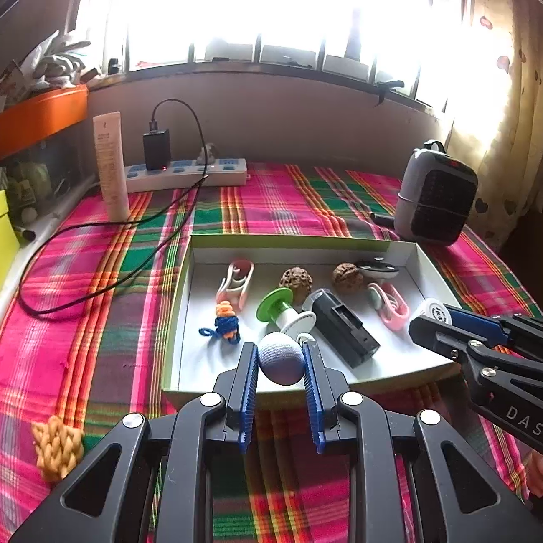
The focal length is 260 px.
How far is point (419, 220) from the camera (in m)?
0.30
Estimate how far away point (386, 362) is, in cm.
18.8
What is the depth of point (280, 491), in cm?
11.6
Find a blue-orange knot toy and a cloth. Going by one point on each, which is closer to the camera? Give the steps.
Blue-orange knot toy: pixel (224, 321), depth ≈ 18.0 cm
Cloth: pixel (87, 364), depth ≈ 15.3 cm
Depths: 15.3 < 18.0
Answer: cloth
